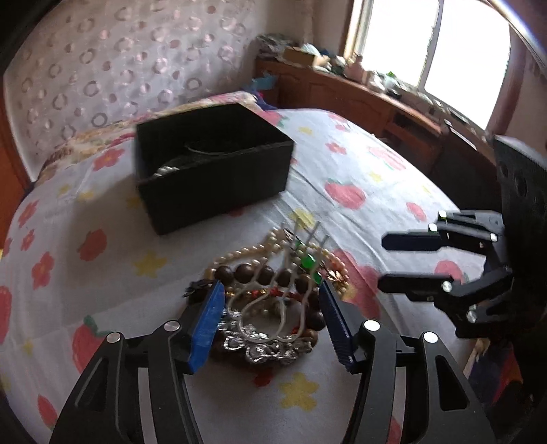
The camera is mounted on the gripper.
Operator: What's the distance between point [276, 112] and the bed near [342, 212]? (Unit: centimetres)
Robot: 27.4 cm
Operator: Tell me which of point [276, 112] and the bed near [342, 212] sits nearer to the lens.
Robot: the bed near [342, 212]
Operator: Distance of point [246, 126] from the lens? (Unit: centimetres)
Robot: 21.7 cm
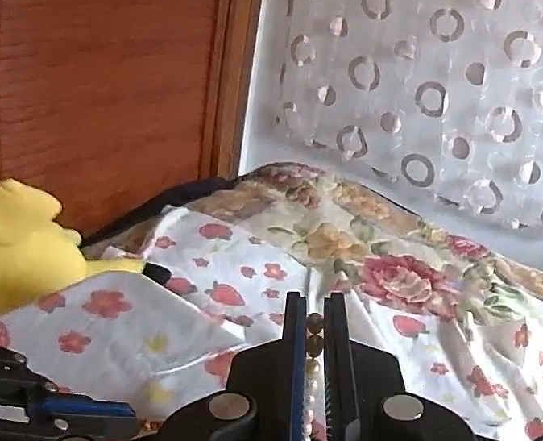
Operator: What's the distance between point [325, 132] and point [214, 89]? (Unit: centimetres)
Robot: 100.5 cm
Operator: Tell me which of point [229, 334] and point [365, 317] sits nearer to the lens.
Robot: point [229, 334]
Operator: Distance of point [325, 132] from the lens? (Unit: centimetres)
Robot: 229.7 cm
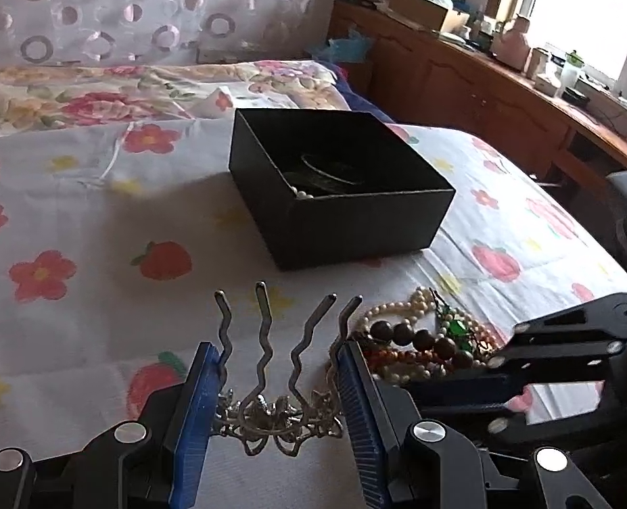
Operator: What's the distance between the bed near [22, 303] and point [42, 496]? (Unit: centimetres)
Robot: 17.8 cm
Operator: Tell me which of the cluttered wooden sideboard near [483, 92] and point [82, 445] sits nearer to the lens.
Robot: point [82, 445]
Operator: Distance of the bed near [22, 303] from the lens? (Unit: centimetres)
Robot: 19.3 cm
